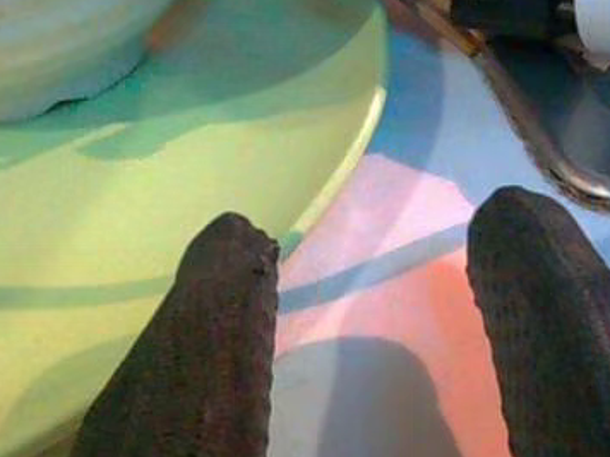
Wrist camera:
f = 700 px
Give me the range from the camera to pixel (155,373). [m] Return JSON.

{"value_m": 0.069}

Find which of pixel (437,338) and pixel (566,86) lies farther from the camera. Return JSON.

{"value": "pixel (566,86)"}

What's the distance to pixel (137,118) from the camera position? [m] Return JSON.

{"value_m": 0.186}

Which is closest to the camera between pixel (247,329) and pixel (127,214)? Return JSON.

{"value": "pixel (247,329)"}

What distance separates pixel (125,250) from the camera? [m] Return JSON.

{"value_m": 0.145}

